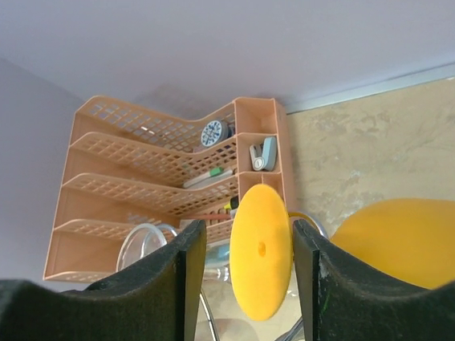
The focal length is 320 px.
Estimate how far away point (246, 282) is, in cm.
17.6
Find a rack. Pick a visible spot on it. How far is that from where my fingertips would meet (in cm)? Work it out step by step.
Where the fingertips would meet: pixel (249, 225), depth ≈ 15.0 cm
Rack: pixel (132, 155), depth ≈ 62.9 cm
Forward = object depth - fingertip depth = 62.9 - 15.0 = 47.9 cm
Right of the fingertips ≈ -23.7 cm
Down from the fingertips ≈ -8.9 cm
Distance = sqrt(forward^2 + right^2 + down^2) = sqrt(47.9^2 + (-23.7)^2 + (-8.9)^2) = 54.2 cm
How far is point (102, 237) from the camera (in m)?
0.574
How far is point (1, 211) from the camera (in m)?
0.626
